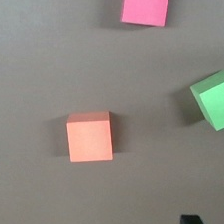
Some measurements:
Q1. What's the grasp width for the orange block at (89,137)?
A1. About 6cm.

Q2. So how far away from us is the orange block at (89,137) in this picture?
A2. About 56cm.

